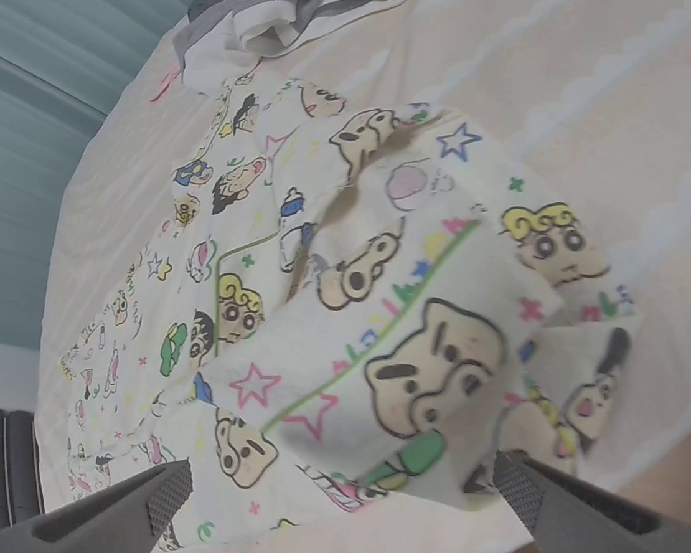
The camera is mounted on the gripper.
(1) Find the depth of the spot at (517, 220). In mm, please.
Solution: Looks like 134 mm.
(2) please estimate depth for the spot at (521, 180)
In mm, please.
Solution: That's 138 mm.
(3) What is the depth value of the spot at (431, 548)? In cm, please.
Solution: Looks like 11.6 cm.
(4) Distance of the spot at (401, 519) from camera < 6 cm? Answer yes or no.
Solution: no
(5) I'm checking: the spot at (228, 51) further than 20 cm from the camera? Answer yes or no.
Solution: yes
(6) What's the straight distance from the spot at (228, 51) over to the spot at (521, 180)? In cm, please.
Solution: Best guess: 36.1 cm.
